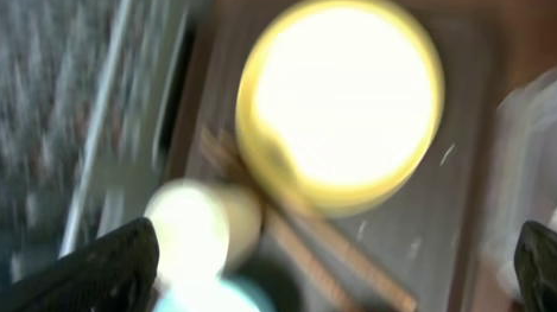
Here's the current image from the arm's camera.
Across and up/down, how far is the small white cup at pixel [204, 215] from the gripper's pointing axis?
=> Left by 99 mm, then down by 125 mm
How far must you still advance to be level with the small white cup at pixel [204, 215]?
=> ~165 mm
